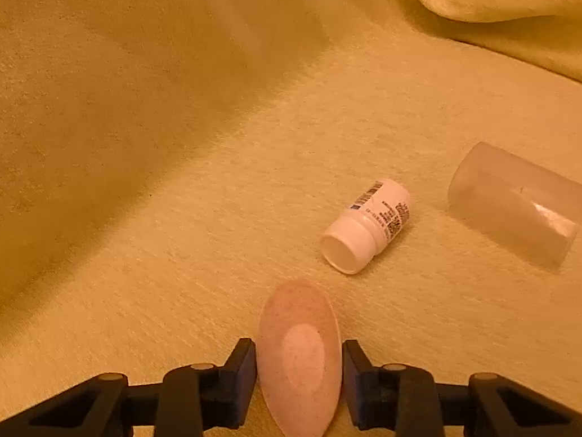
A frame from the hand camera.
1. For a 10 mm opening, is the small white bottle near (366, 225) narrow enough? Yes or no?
no
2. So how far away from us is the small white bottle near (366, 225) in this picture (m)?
0.190 m
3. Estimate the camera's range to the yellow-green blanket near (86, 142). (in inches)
8.0 in
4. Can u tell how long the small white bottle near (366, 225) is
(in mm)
52 mm
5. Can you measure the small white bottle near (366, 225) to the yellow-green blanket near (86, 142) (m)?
0.153 m
